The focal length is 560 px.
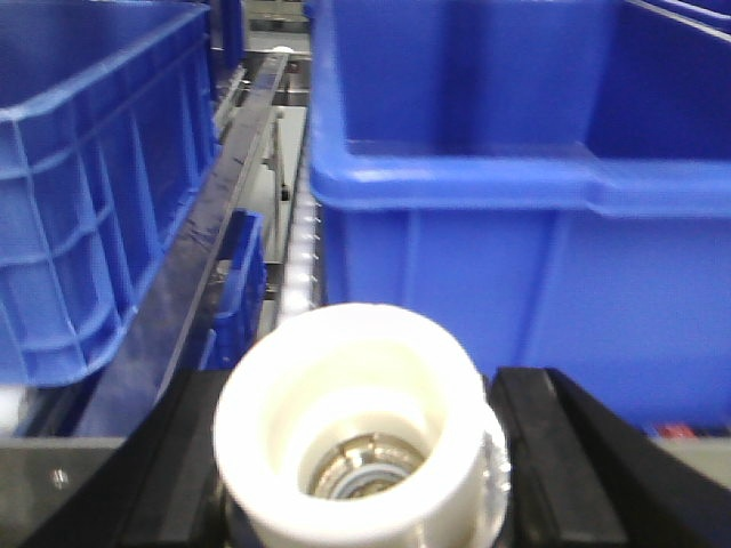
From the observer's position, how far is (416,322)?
0.333ft

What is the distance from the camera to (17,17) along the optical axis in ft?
1.981

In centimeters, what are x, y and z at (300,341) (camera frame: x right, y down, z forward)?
(-1.1, 1.5, 10.2)

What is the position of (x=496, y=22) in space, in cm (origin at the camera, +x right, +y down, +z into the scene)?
(14.3, -25.0, 61.5)

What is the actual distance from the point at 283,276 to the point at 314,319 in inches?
16.14

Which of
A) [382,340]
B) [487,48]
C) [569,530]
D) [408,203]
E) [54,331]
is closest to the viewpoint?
[569,530]

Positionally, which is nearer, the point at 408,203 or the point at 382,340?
the point at 382,340

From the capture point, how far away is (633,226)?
0.257 metres

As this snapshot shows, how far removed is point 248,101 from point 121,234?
1.360 ft

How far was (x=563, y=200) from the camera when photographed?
23.9 cm

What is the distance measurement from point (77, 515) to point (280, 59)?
37.65 inches

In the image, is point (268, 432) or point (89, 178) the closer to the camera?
point (268, 432)

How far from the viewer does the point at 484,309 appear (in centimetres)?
28.5

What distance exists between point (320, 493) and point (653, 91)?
0.558 m

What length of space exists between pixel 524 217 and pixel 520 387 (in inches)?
6.46

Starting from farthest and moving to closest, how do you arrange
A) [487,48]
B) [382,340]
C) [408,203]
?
[487,48] → [408,203] → [382,340]

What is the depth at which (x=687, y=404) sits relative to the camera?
1.103ft

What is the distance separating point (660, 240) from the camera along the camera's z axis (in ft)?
0.865

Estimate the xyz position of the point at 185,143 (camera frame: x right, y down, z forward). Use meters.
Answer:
(-0.164, -0.104, 0.531)

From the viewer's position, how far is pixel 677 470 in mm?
76

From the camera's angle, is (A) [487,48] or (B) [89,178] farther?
(A) [487,48]

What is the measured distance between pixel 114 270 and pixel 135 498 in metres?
0.333

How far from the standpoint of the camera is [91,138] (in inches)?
12.79
